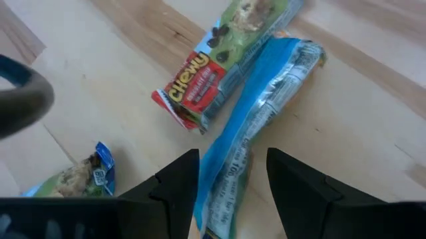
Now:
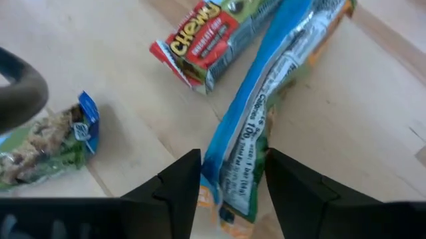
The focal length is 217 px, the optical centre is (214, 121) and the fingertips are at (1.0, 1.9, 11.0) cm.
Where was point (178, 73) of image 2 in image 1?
[176, 118]
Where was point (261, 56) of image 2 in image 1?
[243, 104]
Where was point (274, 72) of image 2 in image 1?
[257, 117]
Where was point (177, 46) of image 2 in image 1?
[174, 93]
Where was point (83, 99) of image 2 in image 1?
[99, 148]
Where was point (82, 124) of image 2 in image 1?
[100, 170]
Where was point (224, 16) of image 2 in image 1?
[212, 65]
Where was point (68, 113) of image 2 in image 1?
[88, 162]
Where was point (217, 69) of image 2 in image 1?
[211, 111]
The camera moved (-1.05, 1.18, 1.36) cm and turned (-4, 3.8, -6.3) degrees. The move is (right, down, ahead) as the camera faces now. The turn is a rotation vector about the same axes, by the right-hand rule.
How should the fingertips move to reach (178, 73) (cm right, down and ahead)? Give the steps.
Same point in image 1: (176, 118)
Lens distortion: small
With the camera's turn undone = (176, 118) rotated by (4, -3.8, 6.3) degrees = (162, 98)
Shift in y = 98 - 73 = 25 px
Pixels from centre = 98 - 121 = -23 px
Depth = (focal length * move down - pixels from centre * move ahead) / shift = (217 * 1.18 - (-23) * 1.36) / 25 = (256.06 - (-31.28)) / 25 = 287.34 / 25 = 11.5 cm
Right of the camera = (x - centre x) * depth / focal length = (178 - 214) * 11.5 / 217 = -1.9 cm
Down from the camera = (y - centre y) * depth / focal length = (73 - 121) * 11.5 / 217 = -2.5 cm
Offset = (right, down, depth) - fingertips = (-1.9, -2.5, 11.5) - (1.0, 1.9, 11.0) = (-2.9, -4.4, 0.5) cm
If I closed now, would that point be between the fingertips? no
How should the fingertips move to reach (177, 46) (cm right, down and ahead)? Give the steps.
Same point in image 1: (174, 93)
Lens distortion: small
With the camera's turn undone = (174, 93) rotated by (4, -3.8, 6.3) degrees = (163, 72)
Shift in y = 72 - 46 = 26 px
Pixels from centre = 72 - 121 = -49 px
Depth = (focal length * move down - pixels from centre * move ahead) / shift = (217 * 1.18 - (-49) * 1.36) / 26 = (256.06 - (-66.64)) / 26 = 322.7 / 26 = 12.4 cm
Right of the camera = (x - centre x) * depth / focal length = (177 - 214) * 12.4 / 217 = -2.1 cm
Down from the camera = (y - centre y) * depth / focal length = (46 - 121) * 12.4 / 217 = -4.3 cm
Offset = (right, down, depth) - fingertips = (-2.1, -4.3, 12.4) - (1.0, 1.9, 11.0) = (-3.1, -6.2, 1.4) cm
If I closed now, would that point be between the fingertips? no
